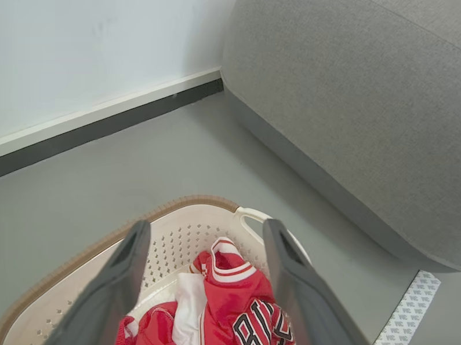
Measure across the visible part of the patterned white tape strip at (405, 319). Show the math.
True size ≈ 4.5 cm
Opposite edges: (392, 313), (418, 326)
Size in pixels = √((418 − 392)² + (326 − 313)²) = 29 px
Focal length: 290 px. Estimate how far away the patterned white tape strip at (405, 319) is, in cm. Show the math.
Distance from the camera = focal length × true size / size in pixels = 290 × 4.5 / 29 = 45.0 cm
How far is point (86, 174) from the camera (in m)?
0.521
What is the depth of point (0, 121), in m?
0.438
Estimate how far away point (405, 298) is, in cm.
45.4
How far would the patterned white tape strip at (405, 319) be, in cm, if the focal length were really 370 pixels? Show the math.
Distance from the camera = focal length × true size / size in pixels = 370 × 4.5 / 29 = 57.4 cm
